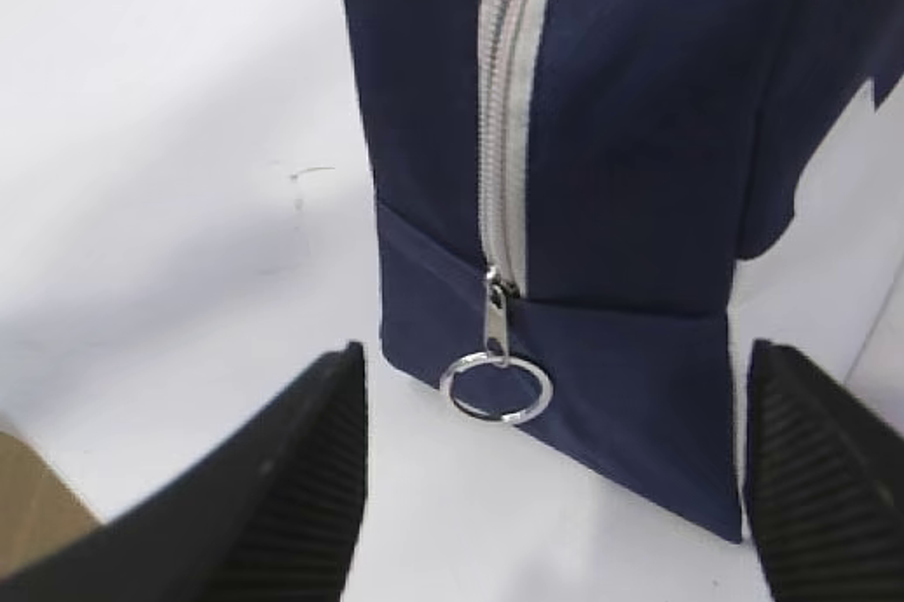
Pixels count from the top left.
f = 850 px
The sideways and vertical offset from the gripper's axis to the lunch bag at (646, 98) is 1.9 centimetres to the right and 2.7 centimetres up.
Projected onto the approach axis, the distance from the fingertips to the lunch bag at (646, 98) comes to 6.0 centimetres.
